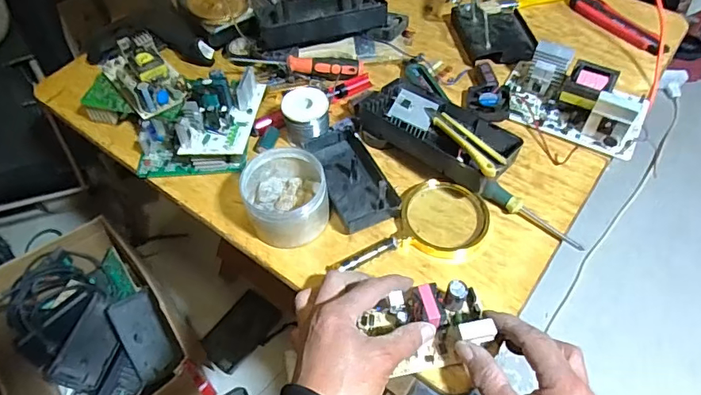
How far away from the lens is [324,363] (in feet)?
1.160

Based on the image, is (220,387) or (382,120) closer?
(382,120)

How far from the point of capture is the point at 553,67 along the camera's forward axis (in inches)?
22.65

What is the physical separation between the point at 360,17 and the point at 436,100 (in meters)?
0.164

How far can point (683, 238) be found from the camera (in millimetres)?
1099

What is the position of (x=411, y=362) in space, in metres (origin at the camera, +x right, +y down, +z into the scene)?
(0.052, 0.143, 0.421)

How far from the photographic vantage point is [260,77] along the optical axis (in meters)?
0.638

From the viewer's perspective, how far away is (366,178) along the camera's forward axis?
1.767 feet

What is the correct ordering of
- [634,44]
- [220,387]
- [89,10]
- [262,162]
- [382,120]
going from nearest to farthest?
[262,162], [382,120], [634,44], [220,387], [89,10]

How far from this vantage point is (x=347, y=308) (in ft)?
1.267

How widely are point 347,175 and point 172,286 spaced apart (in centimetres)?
66.7

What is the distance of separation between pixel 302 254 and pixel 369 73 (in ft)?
0.921

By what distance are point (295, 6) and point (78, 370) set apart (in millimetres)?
702

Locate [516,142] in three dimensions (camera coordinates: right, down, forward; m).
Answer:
(0.175, -0.058, 0.513)

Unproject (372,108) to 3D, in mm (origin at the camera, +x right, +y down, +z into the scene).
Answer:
(25, -102, 556)

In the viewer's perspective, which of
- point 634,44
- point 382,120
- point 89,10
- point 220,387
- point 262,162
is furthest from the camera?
point 89,10

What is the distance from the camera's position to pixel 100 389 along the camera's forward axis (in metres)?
0.813

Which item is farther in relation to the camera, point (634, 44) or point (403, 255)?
point (634, 44)

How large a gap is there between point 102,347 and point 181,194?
501 millimetres

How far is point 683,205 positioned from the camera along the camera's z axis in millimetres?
1143

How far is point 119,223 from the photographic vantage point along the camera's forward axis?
103.0cm

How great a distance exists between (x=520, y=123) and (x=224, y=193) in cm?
35.2

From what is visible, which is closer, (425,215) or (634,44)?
(425,215)
